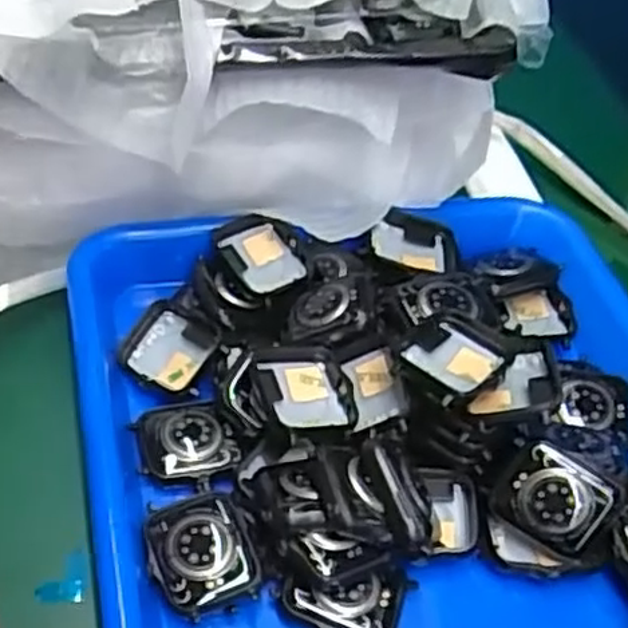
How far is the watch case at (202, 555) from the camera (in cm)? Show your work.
Edge pixels: (180, 500), (221, 607)
Actual size ≈ 4.2 cm
Apparent size = sqrt((221 - 180)^2 + (607 - 500)^2) = 115 px
Focal length ≈ 840 px
Depth = focal length * actual size / apparent size = 840 * 4.2 / 115 = 30.7 cm
